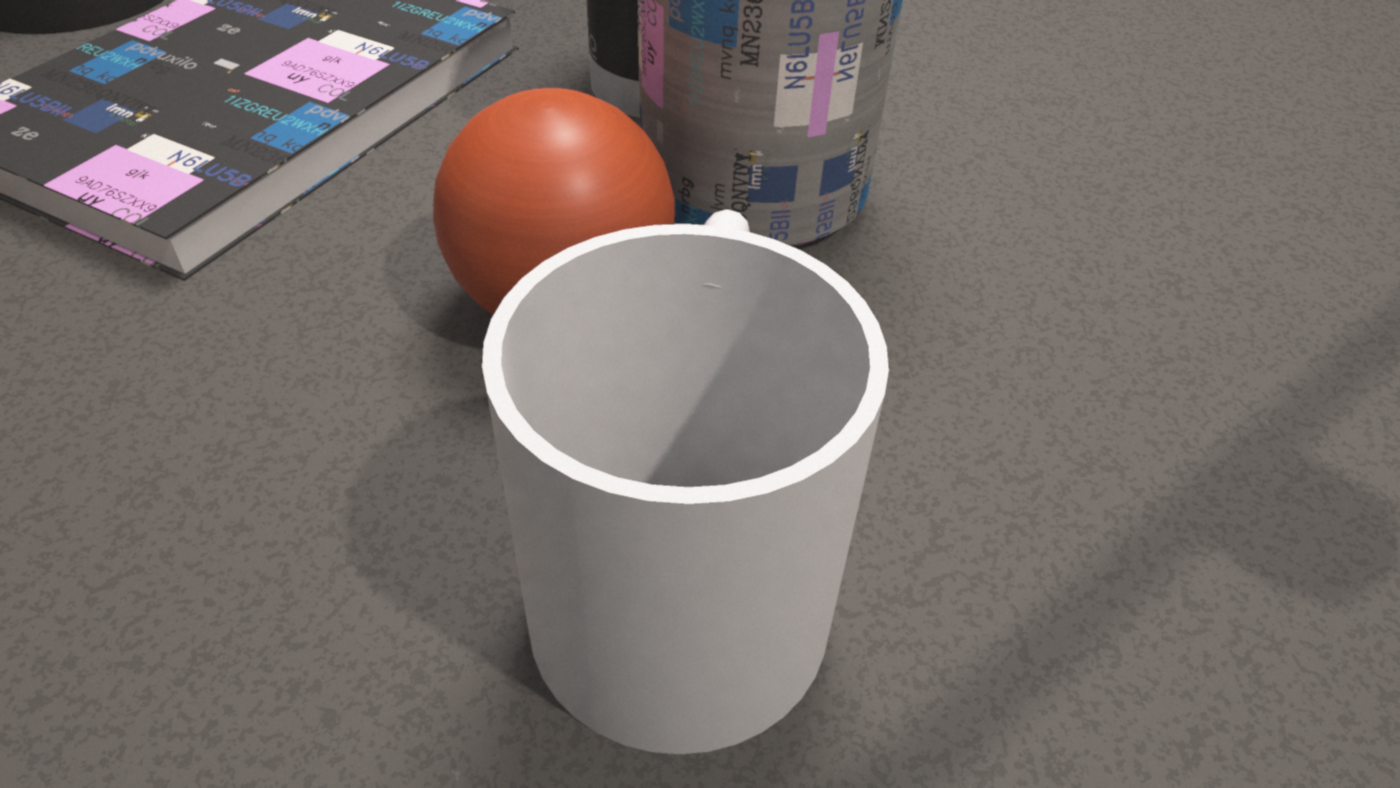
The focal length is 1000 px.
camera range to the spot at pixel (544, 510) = 6.4 in.
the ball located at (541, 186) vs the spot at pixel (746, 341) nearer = The spot at pixel (746, 341).
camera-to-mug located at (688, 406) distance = 8.9 in.
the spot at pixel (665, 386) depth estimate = 8.7 in.
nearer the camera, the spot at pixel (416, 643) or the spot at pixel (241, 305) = The spot at pixel (416, 643).
